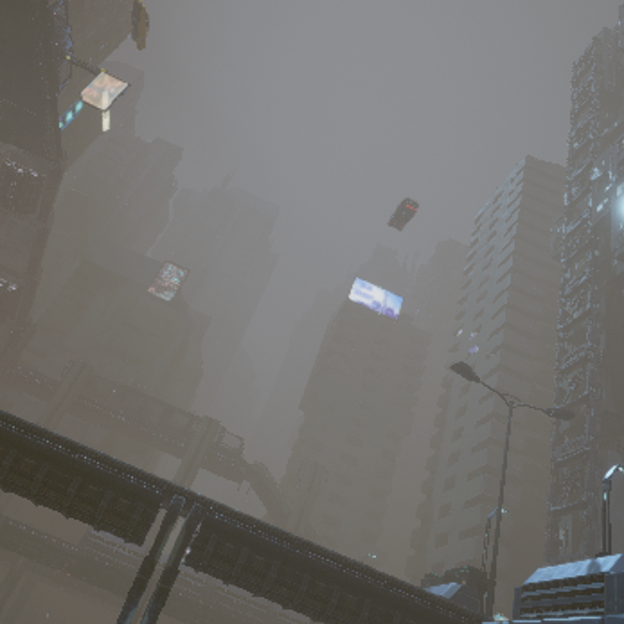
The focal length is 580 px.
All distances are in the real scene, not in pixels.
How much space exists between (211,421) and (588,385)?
145 feet

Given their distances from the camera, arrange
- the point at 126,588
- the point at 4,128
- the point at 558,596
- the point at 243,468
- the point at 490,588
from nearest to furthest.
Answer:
the point at 558,596 → the point at 490,588 → the point at 4,128 → the point at 126,588 → the point at 243,468

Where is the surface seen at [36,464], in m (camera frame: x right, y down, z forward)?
(-10.61, 5.63, 24.00)

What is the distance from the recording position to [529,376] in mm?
68355

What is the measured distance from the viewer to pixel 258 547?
24824 millimetres

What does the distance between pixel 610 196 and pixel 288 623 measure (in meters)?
48.2

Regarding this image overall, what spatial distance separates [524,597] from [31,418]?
76.4 metres

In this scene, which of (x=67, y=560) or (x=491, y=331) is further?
(x=491, y=331)

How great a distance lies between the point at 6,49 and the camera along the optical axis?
43.4m

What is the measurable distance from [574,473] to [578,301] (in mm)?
15467

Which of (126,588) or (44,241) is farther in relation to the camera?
(44,241)

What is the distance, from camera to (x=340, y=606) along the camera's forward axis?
25.0 meters

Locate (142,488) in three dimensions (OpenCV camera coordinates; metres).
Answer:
(-6.61, 6.66, 24.43)

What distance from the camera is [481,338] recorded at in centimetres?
7696

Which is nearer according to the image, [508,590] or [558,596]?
[558,596]

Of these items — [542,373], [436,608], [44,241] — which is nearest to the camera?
[436,608]

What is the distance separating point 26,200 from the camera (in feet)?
183

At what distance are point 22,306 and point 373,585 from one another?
178 feet

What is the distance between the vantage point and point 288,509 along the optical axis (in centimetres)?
7335

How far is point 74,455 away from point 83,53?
2656 inches

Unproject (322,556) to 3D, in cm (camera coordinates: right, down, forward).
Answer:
(55, 990, 2599)

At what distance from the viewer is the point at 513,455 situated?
6486 cm

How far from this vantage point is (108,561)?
55.2 m
